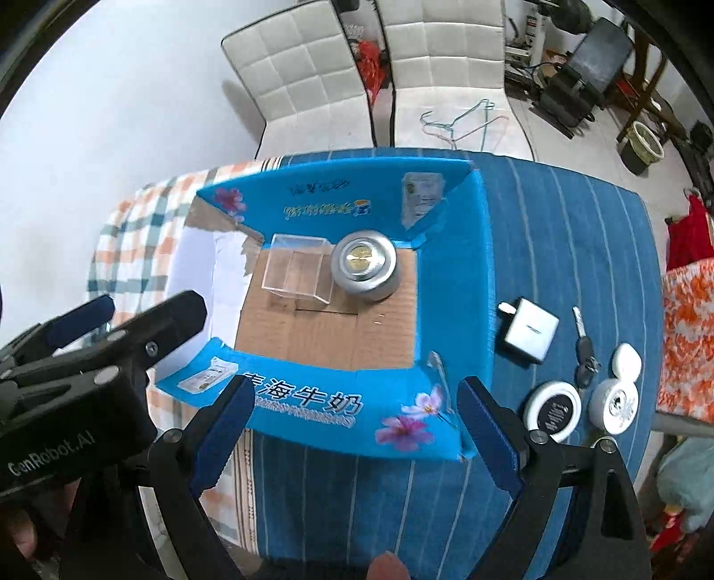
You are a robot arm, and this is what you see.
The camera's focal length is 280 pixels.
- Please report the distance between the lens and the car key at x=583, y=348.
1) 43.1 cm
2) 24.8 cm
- 2
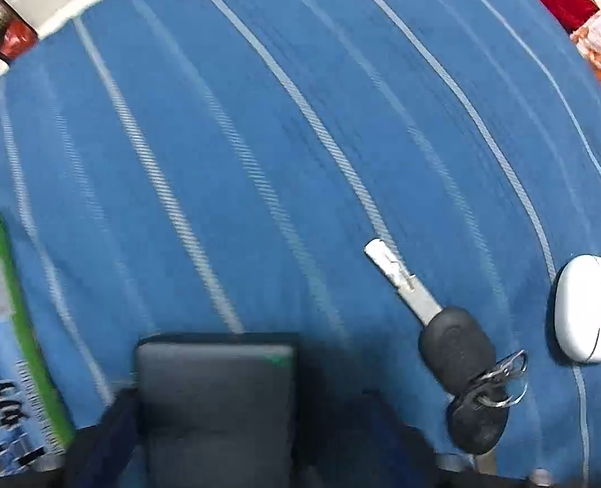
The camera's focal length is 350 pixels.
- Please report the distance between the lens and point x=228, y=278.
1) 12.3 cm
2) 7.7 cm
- 1
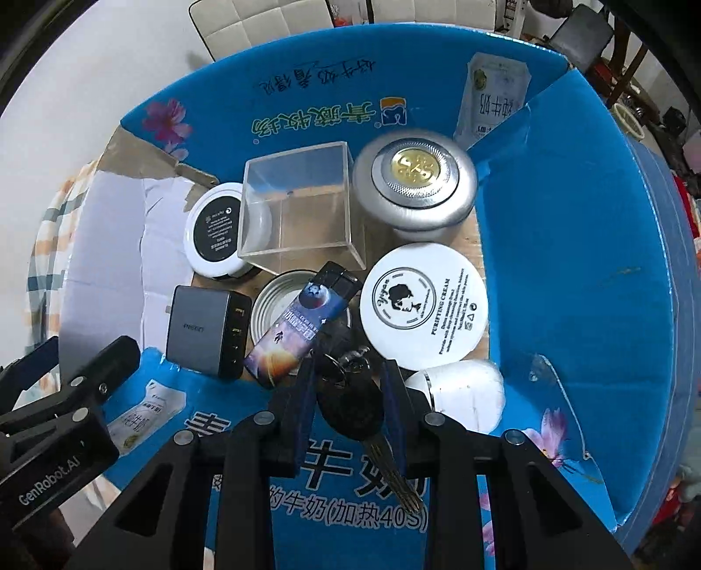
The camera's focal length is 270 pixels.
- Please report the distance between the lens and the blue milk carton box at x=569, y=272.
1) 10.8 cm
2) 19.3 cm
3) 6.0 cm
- 1
